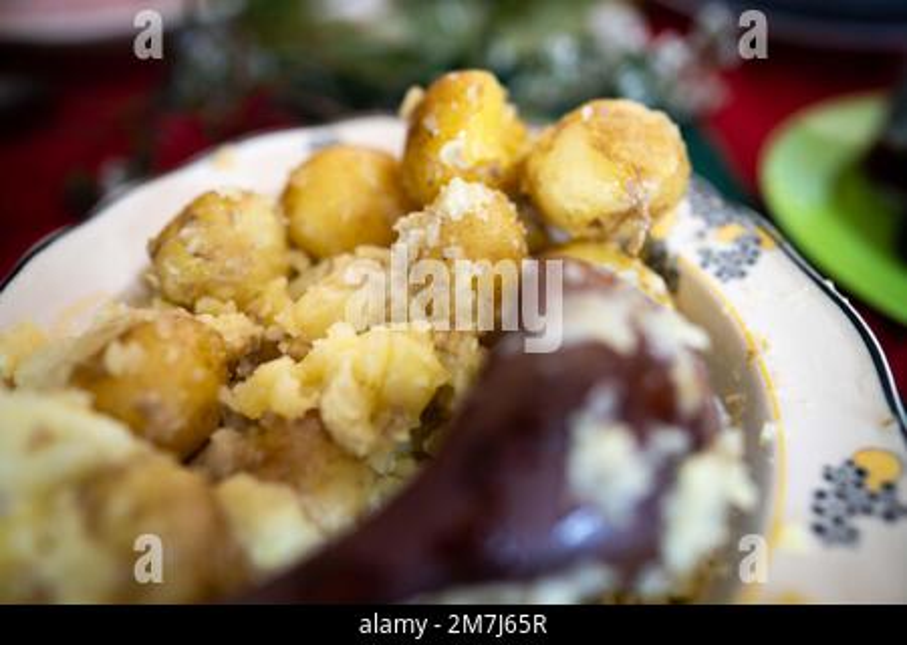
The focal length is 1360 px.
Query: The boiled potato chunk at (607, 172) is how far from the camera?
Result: 38.4 centimetres.
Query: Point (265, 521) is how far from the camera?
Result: 31.4 centimetres.
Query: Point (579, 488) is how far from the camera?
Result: 29.7 centimetres.
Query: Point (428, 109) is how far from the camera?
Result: 40.6 centimetres.
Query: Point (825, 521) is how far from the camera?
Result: 33.3 centimetres.
